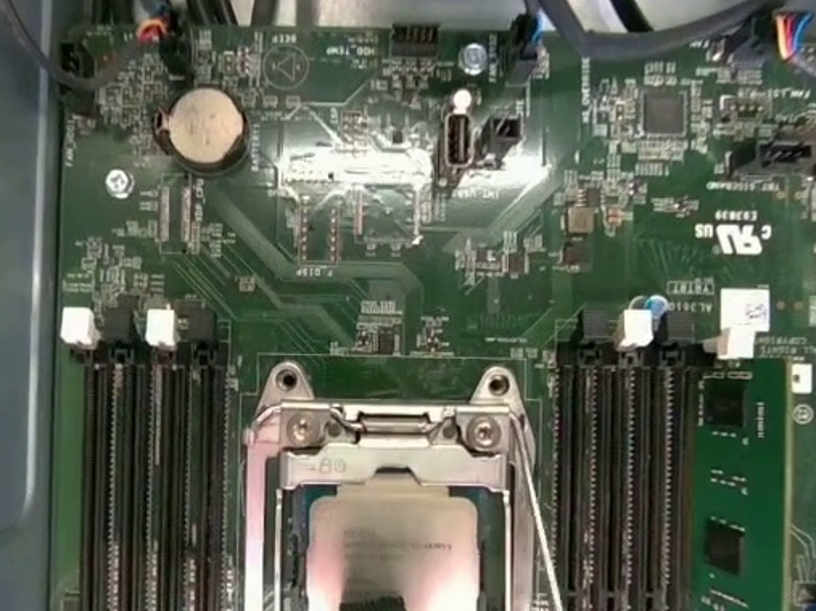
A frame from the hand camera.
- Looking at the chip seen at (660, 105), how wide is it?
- 11 millimeters.
